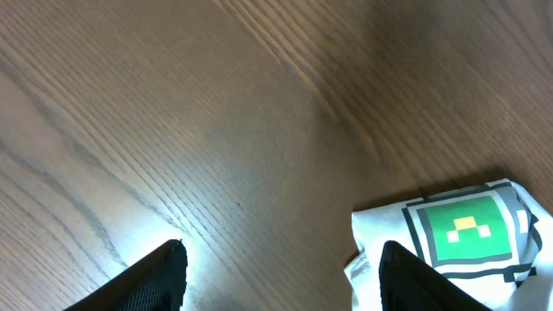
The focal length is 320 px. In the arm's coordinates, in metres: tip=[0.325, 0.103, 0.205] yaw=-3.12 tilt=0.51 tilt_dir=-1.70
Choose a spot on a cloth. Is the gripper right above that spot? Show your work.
Cloth: pixel (479, 231)
Going straight down, the gripper lands at: (259, 190)
Offset right in the image ≈ 0.191 m
Offset up in the image ≈ -0.030 m
Image right, in the arm's axes = (cos(yaw), sin(yaw)) = (cos(-3.12), sin(-3.12)) = (-1.000, -0.022)
Image up, in the arm's axes = (-sin(yaw), cos(yaw)) = (0.022, -1.000)
Move = offset right * image right + offset up * image up = 0.191 * (-1.000, -0.022) + (-0.030) * (0.022, -1.000) = (-0.192, 0.026) m
Goal = tip + move = (0.325, 0.103) + (-0.192, 0.026) = (0.133, 0.129) m
Distance to move = sqrt((-0.192)^2 + 0.026^2) = 0.194 m
Lined up (within 0.02 m)? 0.194 >= 0.02, so no
